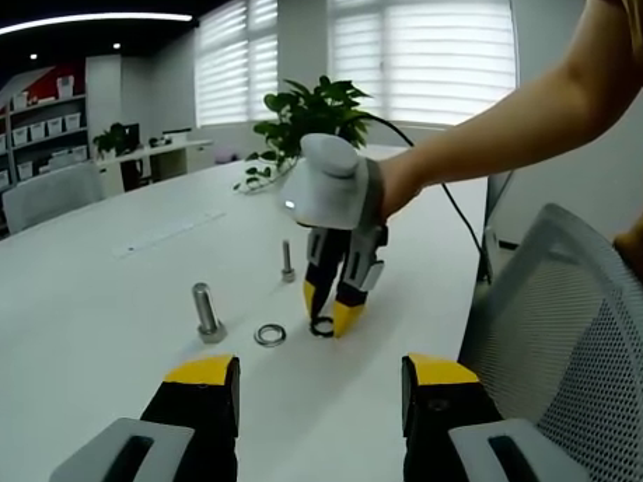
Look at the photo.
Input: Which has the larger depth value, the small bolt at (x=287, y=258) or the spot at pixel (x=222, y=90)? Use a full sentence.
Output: Comparing the spot at pixel (x=222, y=90) and the small bolt at (x=287, y=258), the more distant object is the spot at pixel (x=222, y=90).
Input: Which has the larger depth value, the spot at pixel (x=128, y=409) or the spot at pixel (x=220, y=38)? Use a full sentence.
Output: Comparing the spot at pixel (x=220, y=38) and the spot at pixel (x=128, y=409), the more distant object is the spot at pixel (x=220, y=38).
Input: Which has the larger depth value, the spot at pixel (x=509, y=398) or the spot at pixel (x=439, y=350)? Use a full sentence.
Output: Comparing the spot at pixel (x=439, y=350) and the spot at pixel (x=509, y=398), the more distant object is the spot at pixel (x=439, y=350).
